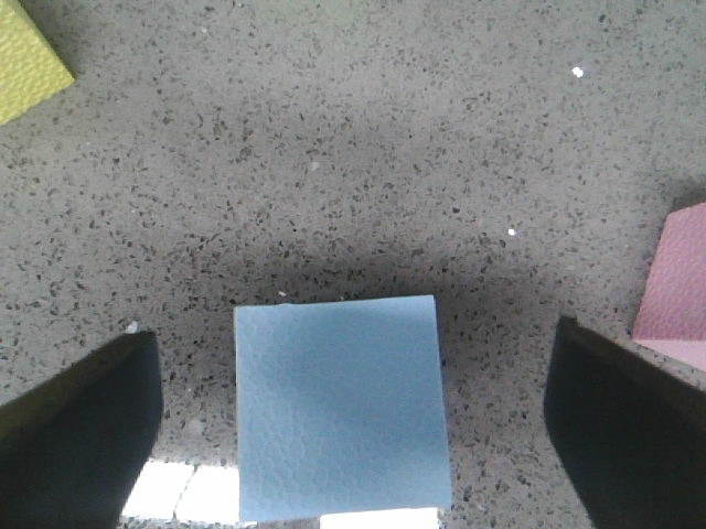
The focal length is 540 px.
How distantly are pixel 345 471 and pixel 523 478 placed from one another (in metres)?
0.099

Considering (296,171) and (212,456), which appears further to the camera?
(296,171)

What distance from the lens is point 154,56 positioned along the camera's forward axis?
23.2 centimetres

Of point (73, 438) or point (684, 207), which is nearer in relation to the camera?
point (73, 438)

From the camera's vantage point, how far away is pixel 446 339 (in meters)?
0.223

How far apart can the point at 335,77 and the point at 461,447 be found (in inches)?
6.45

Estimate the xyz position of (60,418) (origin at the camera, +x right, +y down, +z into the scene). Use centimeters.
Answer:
(-3.8, 2.3, 7.0)

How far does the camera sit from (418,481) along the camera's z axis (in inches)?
6.05

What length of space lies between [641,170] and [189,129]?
7.87 inches

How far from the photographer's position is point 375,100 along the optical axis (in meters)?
0.239

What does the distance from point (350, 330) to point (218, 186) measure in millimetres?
98

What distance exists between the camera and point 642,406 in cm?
7.5

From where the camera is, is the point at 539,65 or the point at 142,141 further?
the point at 539,65

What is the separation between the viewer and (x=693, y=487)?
6.7 centimetres

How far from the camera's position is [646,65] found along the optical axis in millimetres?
256

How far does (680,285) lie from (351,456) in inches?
5.80

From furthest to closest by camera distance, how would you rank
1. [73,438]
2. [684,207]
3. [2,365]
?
1. [684,207]
2. [2,365]
3. [73,438]

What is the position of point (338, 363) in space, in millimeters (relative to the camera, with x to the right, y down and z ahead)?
(-5, 36, 157)

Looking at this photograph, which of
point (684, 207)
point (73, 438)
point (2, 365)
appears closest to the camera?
point (73, 438)

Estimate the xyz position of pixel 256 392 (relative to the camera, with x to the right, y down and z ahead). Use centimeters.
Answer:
(-2.8, 4.3, 15.3)

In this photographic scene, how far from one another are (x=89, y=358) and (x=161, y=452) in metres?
0.138

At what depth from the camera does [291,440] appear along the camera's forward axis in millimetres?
152

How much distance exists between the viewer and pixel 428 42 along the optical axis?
24.7 centimetres
